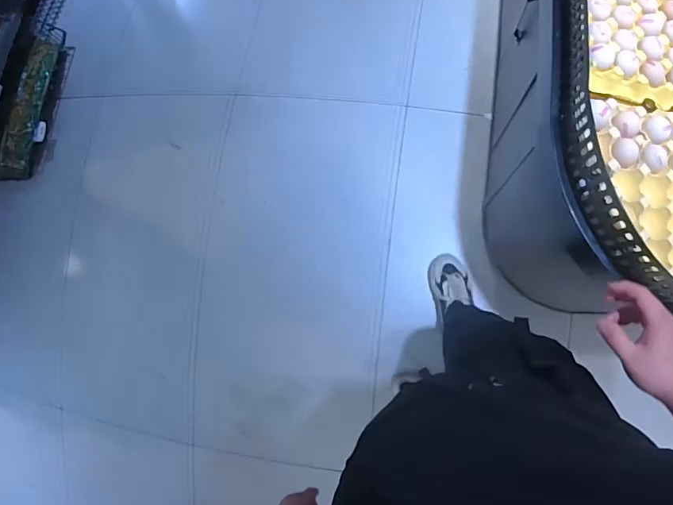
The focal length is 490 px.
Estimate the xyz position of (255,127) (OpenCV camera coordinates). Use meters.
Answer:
(-0.295, -0.434, 1.673)

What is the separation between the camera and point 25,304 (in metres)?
1.808

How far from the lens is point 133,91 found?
1.788 meters

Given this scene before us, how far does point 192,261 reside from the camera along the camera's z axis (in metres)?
1.674

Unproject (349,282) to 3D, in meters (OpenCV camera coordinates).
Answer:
(0.041, 0.095, 1.584)

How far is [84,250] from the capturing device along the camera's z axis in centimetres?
176.7

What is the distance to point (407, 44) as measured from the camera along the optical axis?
1.611m

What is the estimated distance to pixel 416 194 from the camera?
156.2cm

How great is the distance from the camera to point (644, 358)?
1.407 ft

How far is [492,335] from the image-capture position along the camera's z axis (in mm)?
702

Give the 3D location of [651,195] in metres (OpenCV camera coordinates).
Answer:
(0.447, -0.087, 0.595)

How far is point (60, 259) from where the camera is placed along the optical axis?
1.763m

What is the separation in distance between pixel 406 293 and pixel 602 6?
1.080 m
